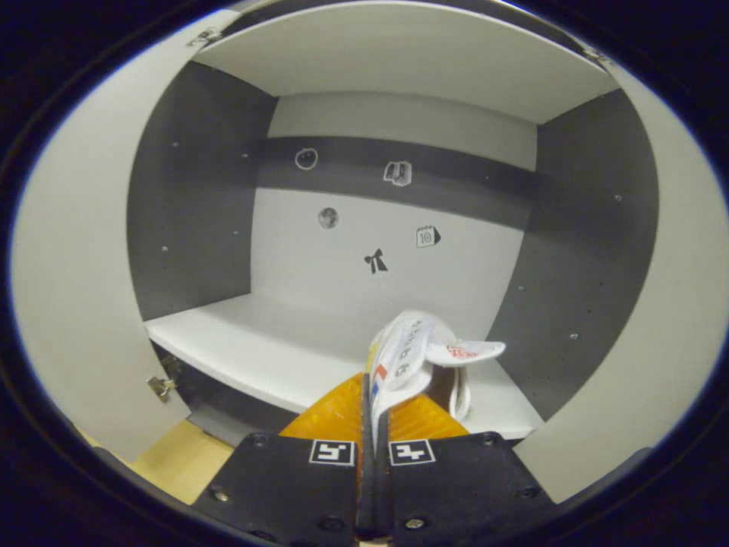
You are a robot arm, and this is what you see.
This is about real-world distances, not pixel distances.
Pixel x=377, y=440 from pixel x=474, y=440, distance? No need to be exact.
0.04 meters
So how far away from us is pixel x=474, y=440 in this picture? No need to be exact.
0.06 meters
What depth would a depth sensor at the camera report for pixel x=204, y=212? No need to be exact.
0.30 meters
Is the camera more than 0.7 meters away from pixel x=501, y=204?
no
Tell me the distance from the camera to pixel x=169, y=251. No need to be exact.
0.25 meters
Distance from pixel x=169, y=251 to pixel x=501, y=204? No need to be exact.
0.50 meters
